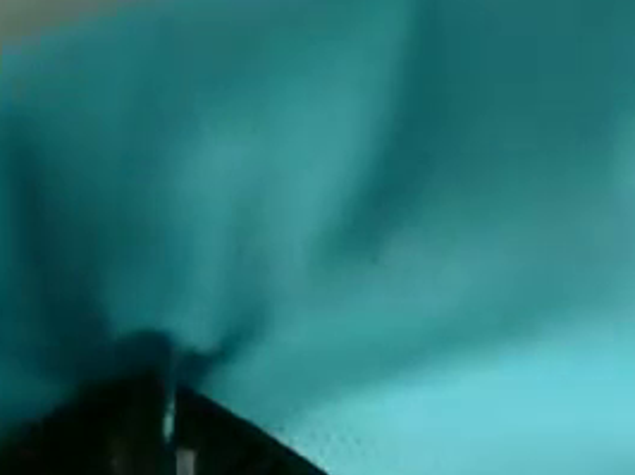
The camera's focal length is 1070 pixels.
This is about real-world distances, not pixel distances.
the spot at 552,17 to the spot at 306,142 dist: 3 centimeters
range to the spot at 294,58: 12 centimeters
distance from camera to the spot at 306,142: 12 centimeters
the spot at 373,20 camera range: 12 centimeters
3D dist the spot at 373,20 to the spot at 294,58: 1 centimeter
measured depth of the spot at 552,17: 12 centimeters
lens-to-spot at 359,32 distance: 12 centimeters
